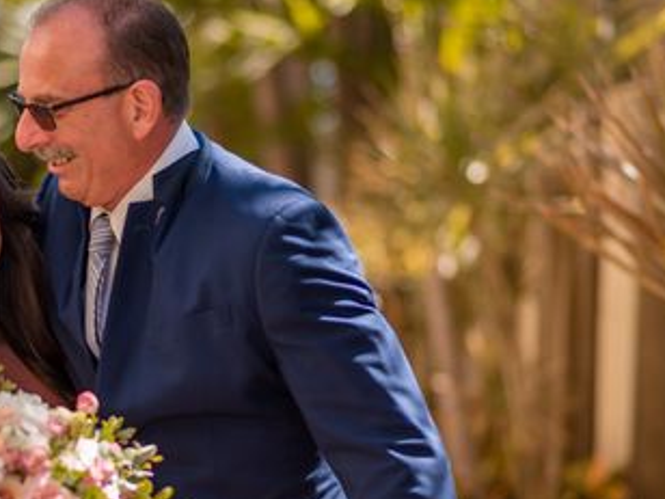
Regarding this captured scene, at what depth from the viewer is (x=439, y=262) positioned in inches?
295

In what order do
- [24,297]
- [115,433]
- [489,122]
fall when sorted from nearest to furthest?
[115,433]
[24,297]
[489,122]

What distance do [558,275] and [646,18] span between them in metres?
1.57

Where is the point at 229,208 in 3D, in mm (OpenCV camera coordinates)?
(-168, -67, 2969)

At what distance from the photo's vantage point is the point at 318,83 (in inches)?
495

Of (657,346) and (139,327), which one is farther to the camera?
(657,346)

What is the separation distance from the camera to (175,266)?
2981 mm

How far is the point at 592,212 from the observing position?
4.32 metres

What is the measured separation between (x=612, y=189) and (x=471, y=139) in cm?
115

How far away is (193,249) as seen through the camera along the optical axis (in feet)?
9.72

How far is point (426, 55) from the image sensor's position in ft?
24.7

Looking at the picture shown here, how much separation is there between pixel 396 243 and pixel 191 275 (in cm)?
546

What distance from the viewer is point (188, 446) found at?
9.70 feet

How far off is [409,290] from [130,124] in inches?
277

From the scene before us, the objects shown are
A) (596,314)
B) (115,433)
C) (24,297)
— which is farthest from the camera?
(596,314)

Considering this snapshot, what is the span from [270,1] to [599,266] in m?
2.68

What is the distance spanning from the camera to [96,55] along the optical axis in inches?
119

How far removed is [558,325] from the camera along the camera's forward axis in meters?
8.03

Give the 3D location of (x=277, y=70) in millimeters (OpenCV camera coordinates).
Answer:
(-353, -1146, 11671)

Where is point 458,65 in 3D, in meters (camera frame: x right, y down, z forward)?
(0.55, -0.80, 8.03)

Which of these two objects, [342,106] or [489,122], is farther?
[342,106]

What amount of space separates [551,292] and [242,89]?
325 centimetres

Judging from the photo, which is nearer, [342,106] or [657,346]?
[657,346]
